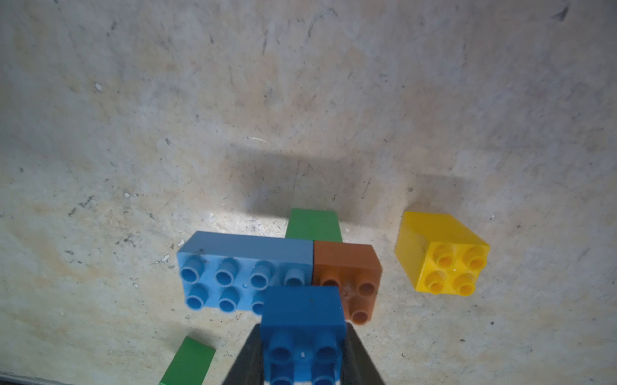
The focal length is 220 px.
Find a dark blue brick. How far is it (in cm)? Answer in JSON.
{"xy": [301, 320], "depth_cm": 8.2}
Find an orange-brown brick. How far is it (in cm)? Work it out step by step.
Location: (347, 266)
Edge pixels: (312, 280), (379, 286)
Size in pixels = √((379 - 312)² + (286 - 280)²) = 67 px
True size ≈ 3.1 cm
Depth = focal length · true size / size in pixels = 220 · 3.1 / 67 = 10.2 cm
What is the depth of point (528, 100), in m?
0.121
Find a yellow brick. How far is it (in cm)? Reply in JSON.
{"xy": [441, 253], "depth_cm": 11.5}
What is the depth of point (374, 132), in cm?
13.2
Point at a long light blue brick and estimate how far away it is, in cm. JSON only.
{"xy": [233, 266], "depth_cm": 10.1}
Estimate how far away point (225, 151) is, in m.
0.141
